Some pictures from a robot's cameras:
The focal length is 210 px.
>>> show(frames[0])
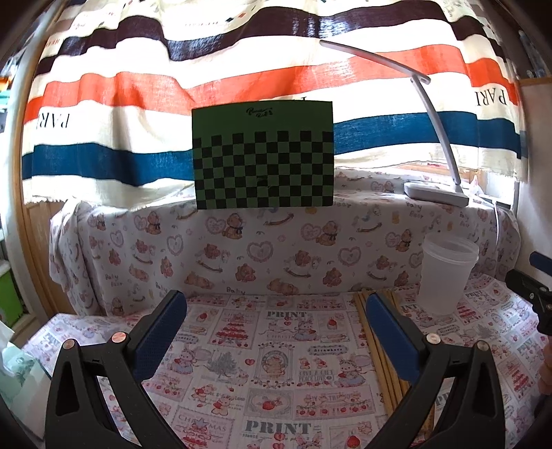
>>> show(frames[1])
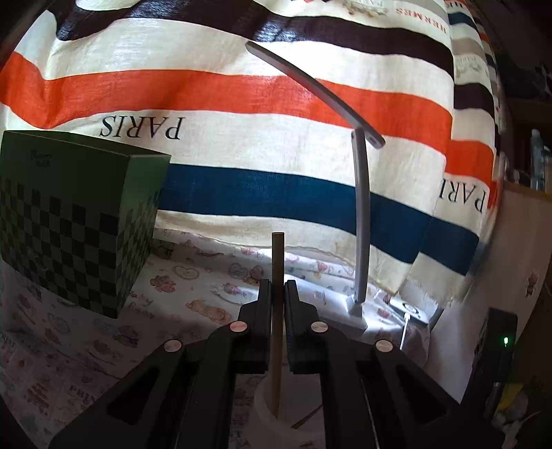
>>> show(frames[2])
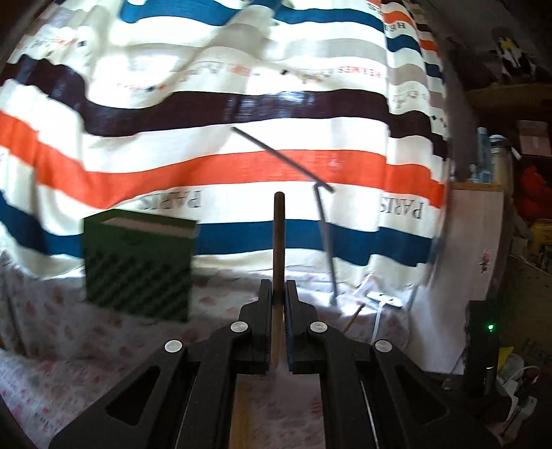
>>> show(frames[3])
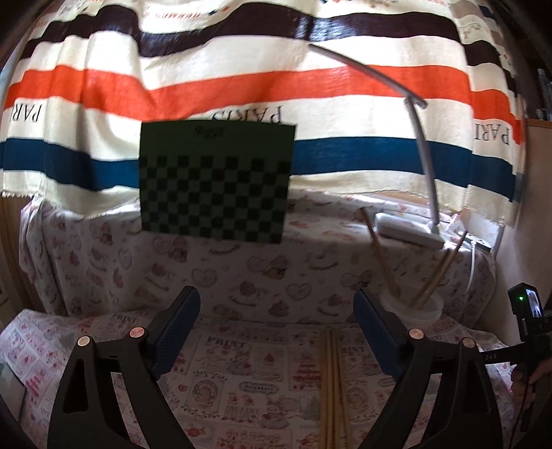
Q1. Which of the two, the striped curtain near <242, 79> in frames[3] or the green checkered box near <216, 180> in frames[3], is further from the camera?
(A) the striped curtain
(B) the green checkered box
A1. A

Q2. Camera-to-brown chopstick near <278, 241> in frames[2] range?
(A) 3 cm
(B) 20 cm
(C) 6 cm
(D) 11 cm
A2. D

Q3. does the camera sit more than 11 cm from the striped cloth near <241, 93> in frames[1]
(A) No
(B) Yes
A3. B

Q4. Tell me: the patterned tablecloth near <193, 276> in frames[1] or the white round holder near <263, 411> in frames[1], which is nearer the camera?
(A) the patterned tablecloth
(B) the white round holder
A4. B

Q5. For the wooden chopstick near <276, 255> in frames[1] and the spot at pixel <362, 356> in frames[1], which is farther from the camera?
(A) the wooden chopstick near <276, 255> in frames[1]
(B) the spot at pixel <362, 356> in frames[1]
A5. A

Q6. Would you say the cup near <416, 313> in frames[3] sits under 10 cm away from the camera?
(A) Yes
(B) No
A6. B

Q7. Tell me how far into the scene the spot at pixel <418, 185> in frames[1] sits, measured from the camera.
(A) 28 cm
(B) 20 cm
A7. B

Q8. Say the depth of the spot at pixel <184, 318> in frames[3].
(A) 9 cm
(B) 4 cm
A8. A

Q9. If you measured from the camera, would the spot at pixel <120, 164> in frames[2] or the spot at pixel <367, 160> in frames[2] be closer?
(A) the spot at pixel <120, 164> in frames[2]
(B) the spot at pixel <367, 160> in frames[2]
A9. A

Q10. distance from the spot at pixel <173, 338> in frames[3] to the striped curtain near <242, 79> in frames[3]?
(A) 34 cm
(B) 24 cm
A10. A

